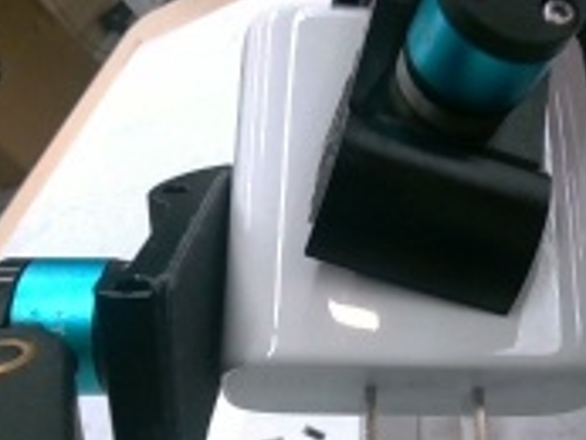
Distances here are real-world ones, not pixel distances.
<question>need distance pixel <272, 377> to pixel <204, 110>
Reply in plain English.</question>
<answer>I'd say 15.1 inches.</answer>
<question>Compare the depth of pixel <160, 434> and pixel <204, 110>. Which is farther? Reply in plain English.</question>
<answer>Pixel <204, 110> is more distant.</answer>
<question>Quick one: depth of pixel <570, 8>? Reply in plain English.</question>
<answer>It's 3.6 inches away.</answer>
